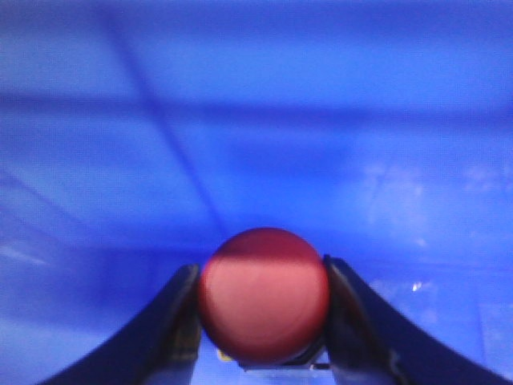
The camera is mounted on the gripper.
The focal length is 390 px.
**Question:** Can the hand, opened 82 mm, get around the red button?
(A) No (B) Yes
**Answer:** B

